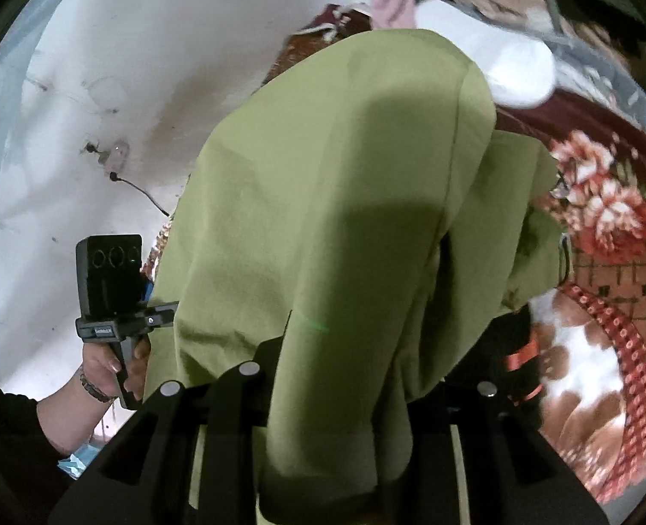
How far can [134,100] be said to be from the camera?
65.4 centimetres

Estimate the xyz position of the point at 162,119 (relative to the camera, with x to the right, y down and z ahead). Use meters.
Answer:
(-0.631, -0.551, 0.772)

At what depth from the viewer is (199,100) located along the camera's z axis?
76.2 centimetres

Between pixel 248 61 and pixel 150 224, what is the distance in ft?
3.19

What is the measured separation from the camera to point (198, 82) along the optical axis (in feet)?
2.31

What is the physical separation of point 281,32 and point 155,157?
0.72 metres

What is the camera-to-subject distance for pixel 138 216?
1.12m

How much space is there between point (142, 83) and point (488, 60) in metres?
1.04

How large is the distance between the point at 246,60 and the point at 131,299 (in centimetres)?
86.2

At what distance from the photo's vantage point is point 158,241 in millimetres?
1254

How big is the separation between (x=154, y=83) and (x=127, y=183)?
51.5 centimetres

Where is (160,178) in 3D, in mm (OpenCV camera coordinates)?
(-745, -379, 989)

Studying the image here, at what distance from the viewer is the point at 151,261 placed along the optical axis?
4.237 ft

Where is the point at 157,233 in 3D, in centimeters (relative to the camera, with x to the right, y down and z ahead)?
(-92.4, -15.8, 125.4)

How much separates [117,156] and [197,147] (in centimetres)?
39.1

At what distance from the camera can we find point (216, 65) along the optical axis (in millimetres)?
672

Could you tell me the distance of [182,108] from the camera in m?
0.77

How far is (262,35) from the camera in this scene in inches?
24.39
